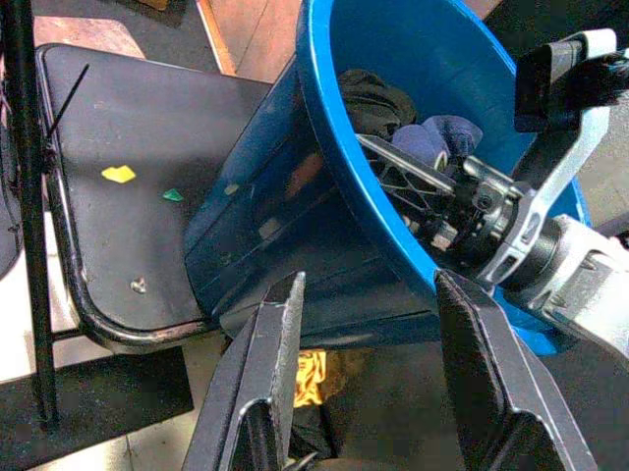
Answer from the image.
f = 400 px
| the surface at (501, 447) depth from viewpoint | 6.9 cm |
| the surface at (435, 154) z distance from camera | 34.5 cm |
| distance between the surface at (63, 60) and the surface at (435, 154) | 44.3 cm |
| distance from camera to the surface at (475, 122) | 45.4 cm |
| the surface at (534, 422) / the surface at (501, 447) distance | 0.9 cm |
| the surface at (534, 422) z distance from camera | 6.4 cm |
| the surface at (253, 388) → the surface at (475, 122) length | 45.6 cm |
